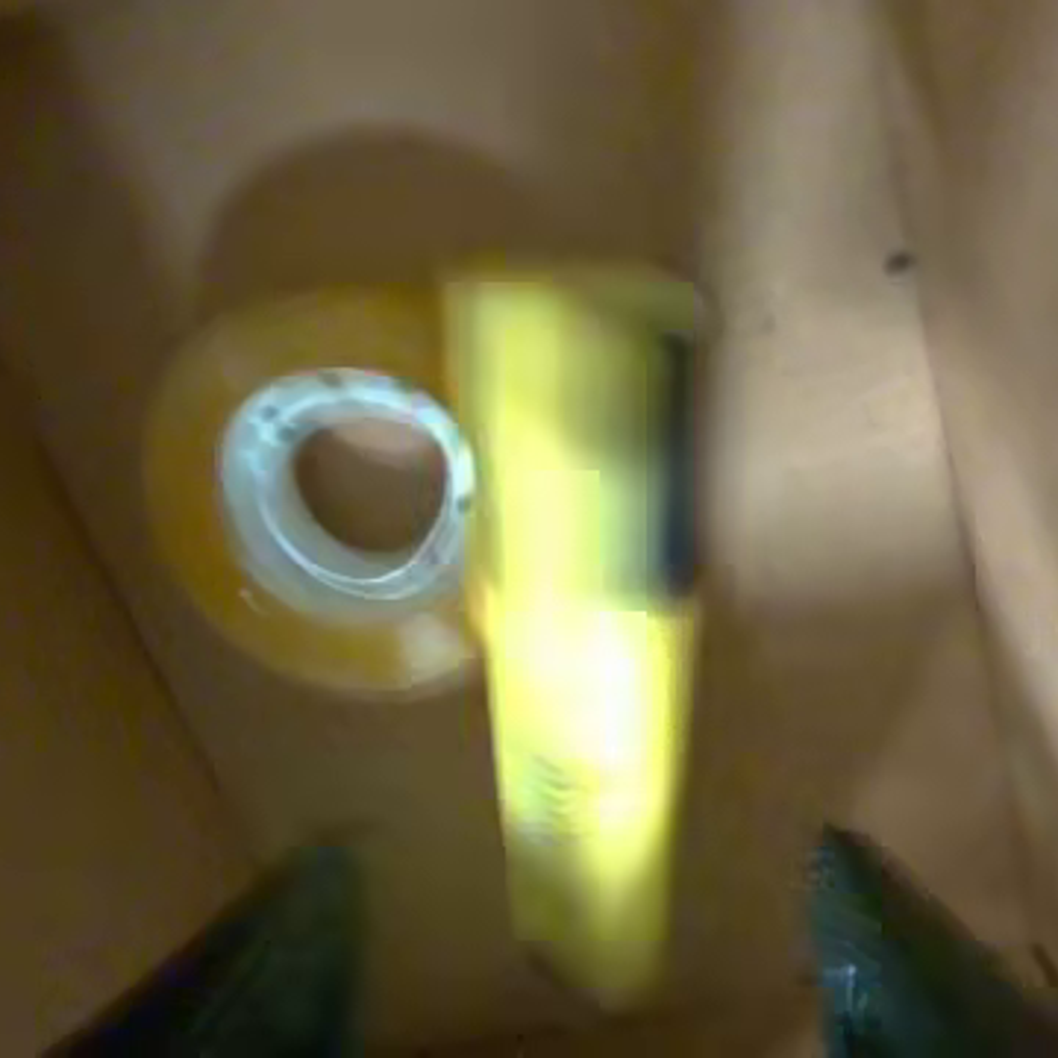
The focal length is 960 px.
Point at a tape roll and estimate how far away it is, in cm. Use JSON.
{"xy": [321, 362], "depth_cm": 12.8}
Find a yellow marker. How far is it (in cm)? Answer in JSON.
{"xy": [571, 339], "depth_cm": 11.1}
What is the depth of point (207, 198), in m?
0.13
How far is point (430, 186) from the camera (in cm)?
13.0
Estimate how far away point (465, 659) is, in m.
0.14
